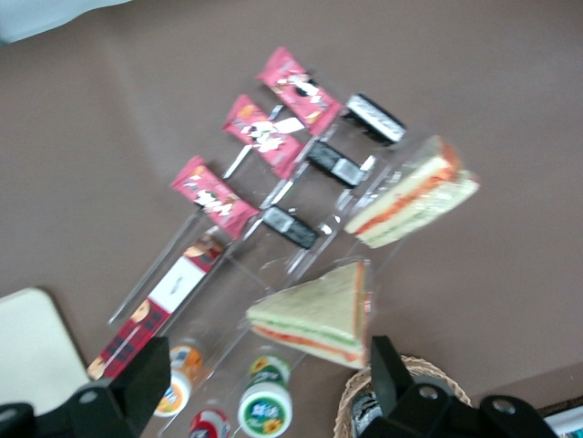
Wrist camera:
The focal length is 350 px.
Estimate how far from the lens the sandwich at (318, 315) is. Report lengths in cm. 36.5 centimetres
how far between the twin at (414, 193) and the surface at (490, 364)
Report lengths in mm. 439 millimetres
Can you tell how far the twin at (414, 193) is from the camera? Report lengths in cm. 34.4 centimetres
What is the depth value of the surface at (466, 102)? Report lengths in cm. 55.7 centimetres
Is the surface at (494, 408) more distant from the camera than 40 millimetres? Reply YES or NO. YES
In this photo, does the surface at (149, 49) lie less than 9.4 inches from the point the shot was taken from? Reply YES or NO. NO
